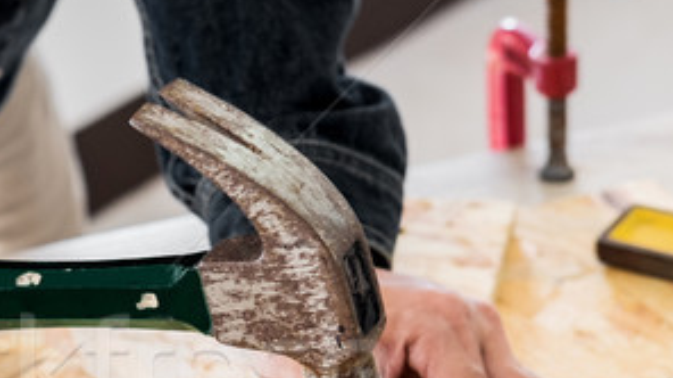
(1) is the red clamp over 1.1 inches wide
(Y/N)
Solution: Y
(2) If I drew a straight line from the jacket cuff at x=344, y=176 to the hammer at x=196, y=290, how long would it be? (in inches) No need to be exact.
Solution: Around 8 inches, point to point.
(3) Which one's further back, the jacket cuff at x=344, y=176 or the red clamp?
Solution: The farther one is the red clamp.
